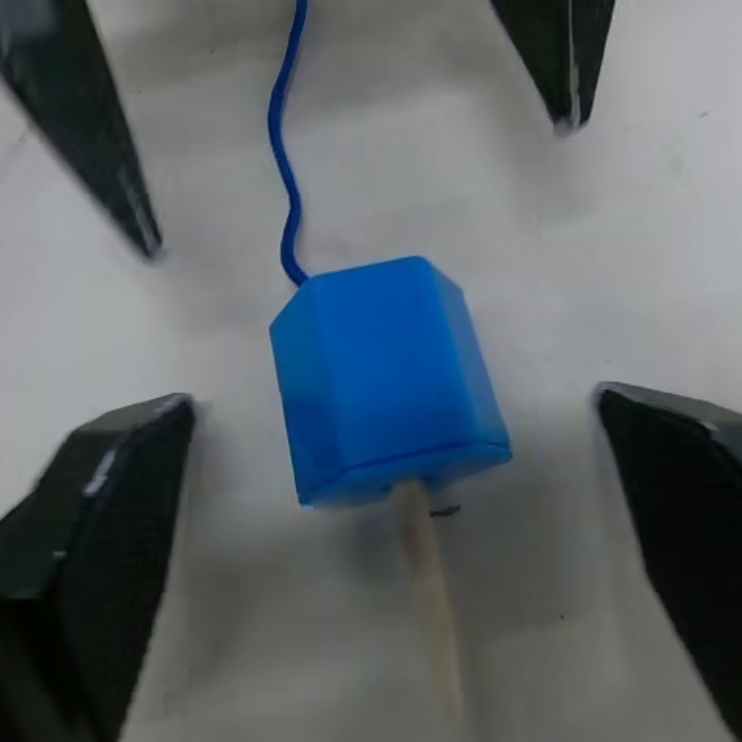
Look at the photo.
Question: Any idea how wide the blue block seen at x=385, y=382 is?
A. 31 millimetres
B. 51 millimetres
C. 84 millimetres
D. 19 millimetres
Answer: A

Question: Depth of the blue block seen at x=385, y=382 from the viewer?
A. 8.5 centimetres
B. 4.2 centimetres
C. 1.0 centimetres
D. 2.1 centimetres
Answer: A

